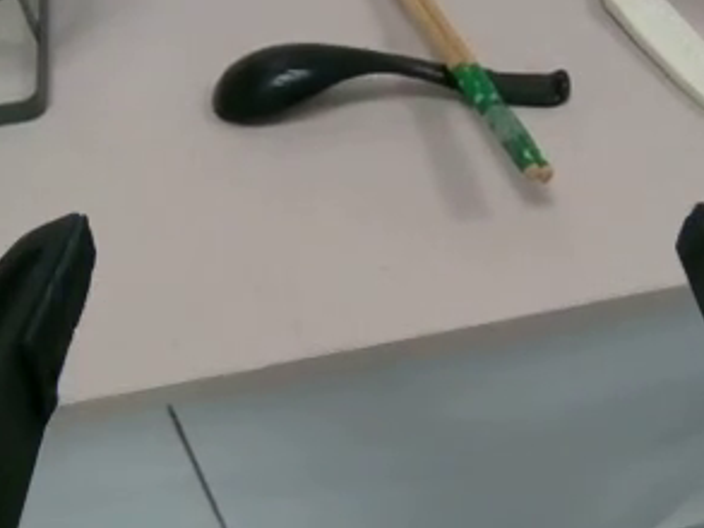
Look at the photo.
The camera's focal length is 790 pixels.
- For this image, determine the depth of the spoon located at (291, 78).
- about 34.2 cm
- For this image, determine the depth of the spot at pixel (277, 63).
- about 34.3 cm
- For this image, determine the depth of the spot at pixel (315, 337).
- about 28.4 cm
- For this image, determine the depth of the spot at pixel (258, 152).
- about 34.2 cm
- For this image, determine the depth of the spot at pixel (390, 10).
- about 40.6 cm
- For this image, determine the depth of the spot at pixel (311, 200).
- about 32.5 cm
